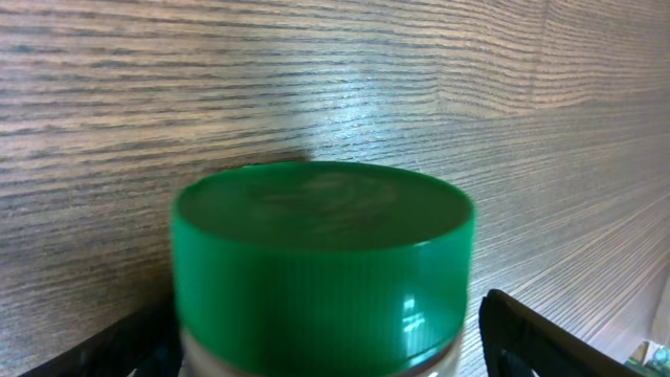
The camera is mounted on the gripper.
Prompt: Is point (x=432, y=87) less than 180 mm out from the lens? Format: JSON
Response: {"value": true}

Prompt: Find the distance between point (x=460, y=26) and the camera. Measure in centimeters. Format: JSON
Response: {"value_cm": 14.0}

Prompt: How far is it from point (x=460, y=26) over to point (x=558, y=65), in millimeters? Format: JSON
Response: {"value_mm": 91}

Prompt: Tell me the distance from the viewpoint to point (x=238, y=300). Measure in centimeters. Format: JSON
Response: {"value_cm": 6.1}

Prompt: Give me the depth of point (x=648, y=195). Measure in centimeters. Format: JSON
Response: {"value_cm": 35.8}

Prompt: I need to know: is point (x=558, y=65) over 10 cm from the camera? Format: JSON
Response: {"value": true}

